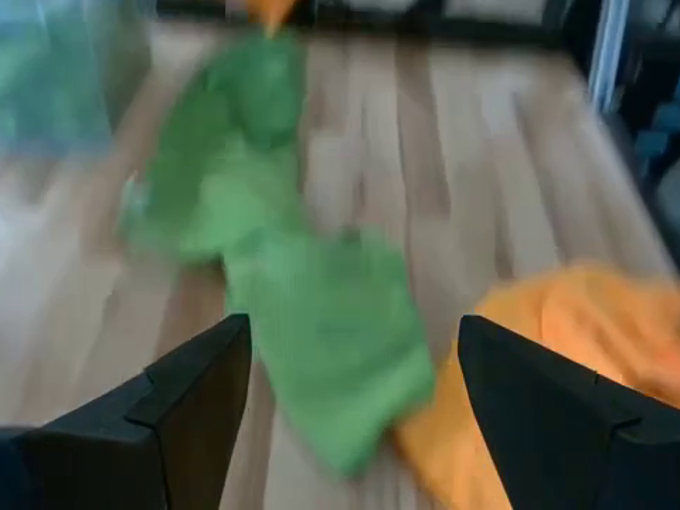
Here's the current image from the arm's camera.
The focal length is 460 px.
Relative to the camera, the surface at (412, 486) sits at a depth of 27.2 centimetres.
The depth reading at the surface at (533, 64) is 59.2 centimetres.
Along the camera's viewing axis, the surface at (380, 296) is 31.3 centimetres out.
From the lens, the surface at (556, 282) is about 35.6 centimetres away.
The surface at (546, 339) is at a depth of 32.6 centimetres.
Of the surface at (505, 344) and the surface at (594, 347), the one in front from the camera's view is the surface at (505, 344).
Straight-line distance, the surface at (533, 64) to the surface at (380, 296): 44.6 centimetres.
